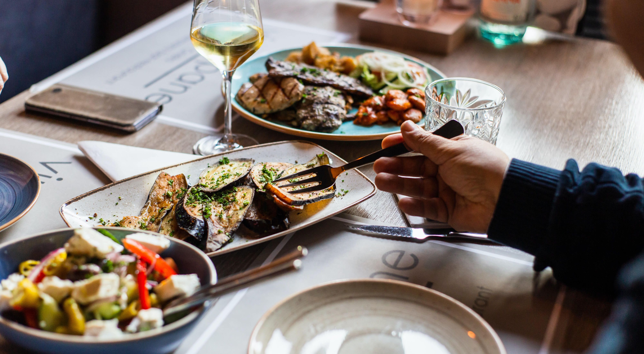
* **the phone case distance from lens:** 32.2 in.
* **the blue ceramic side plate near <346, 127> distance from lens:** 31.6 in.
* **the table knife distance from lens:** 24.4 in.
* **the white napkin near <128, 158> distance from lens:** 28.1 in.
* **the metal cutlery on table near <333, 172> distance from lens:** 25.8 in.
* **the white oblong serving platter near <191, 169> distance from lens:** 27.1 in.
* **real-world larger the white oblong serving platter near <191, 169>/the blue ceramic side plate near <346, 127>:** The white oblong serving platter.
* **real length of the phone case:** 6.4 in.
